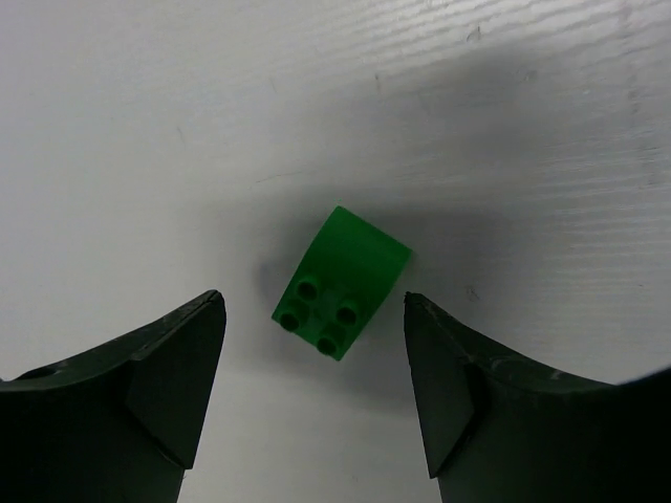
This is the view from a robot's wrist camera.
What's the length of the vector from the surface at [535, 323] to the surface at [225, 103] (m)? Leave out the unit. 0.14
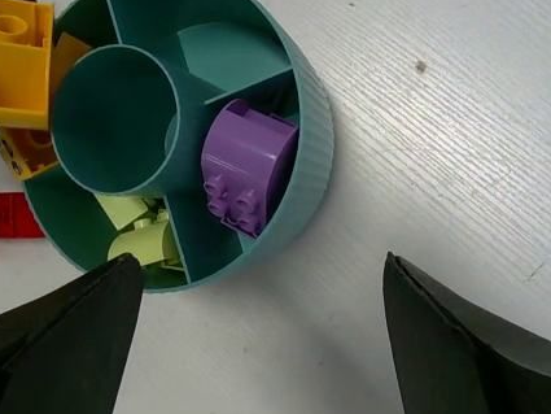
What's the length of the vector from the surface at [263, 357] to the surface at [361, 149] (m)? Leave out the unit. 0.14
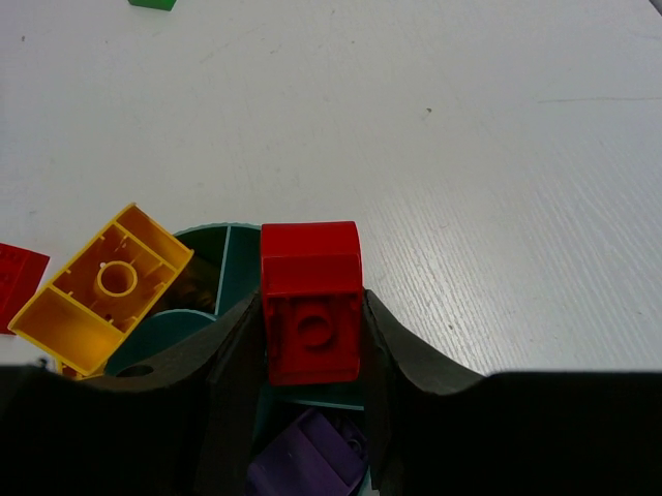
What's the length of the vector from the surface at [164, 479] to the surface at [522, 338] (m)? Leave out the unit. 0.22
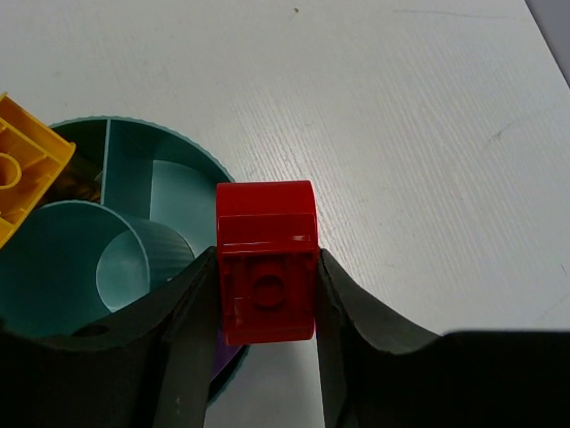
What's the length of the vector from the surface at [24, 88] to the surface at [217, 328] (m)? Leave out the unit. 0.26
